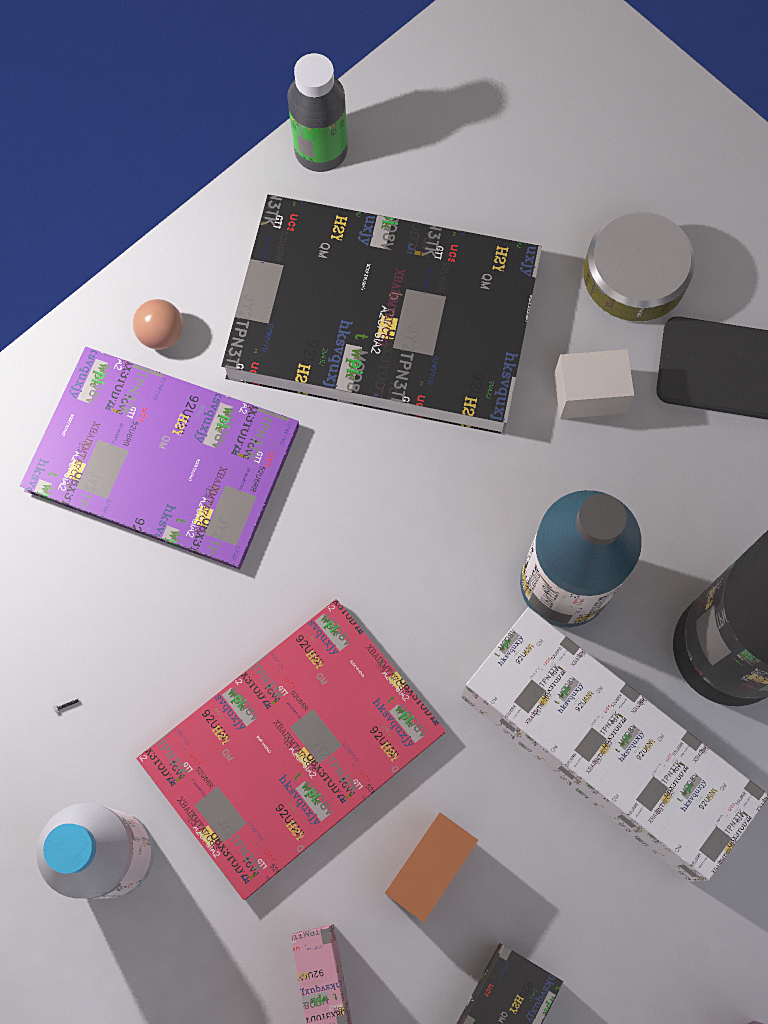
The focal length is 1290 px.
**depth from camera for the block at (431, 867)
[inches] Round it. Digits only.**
35

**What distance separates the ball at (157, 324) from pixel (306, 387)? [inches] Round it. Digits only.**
5

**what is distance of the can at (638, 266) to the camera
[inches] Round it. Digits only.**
40

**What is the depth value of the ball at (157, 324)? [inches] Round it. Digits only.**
40

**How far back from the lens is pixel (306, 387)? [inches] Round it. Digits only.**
40

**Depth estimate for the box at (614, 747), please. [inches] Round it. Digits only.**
35

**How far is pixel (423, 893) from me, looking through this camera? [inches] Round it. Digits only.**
35

